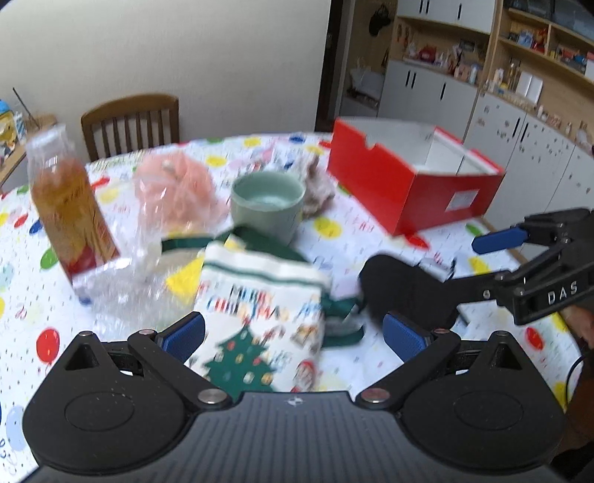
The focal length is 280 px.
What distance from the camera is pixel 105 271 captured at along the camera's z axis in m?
0.22

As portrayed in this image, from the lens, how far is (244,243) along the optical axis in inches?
11.62

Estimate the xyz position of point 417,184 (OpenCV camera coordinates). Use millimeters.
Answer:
(159, -82, 328)

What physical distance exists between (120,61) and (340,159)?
1046 millimetres

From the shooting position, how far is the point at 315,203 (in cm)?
38.4

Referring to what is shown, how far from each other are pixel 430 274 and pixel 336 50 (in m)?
3.24

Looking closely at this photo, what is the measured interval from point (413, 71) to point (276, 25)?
1.55 meters

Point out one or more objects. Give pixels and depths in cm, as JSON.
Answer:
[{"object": "desk", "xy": [389, 238], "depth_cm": 38.9}]

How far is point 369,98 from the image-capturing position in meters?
2.61

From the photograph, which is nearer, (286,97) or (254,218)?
(254,218)

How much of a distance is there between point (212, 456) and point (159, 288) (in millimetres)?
269

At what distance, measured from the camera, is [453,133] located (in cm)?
178.6

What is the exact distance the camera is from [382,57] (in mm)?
2371

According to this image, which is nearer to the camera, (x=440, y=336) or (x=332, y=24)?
(x=440, y=336)

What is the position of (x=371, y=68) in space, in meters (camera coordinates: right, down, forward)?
(0.860, -2.003, 2.570)

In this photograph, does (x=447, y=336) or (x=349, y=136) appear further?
(x=349, y=136)

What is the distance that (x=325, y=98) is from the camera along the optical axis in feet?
9.75

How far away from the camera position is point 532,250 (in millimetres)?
1409
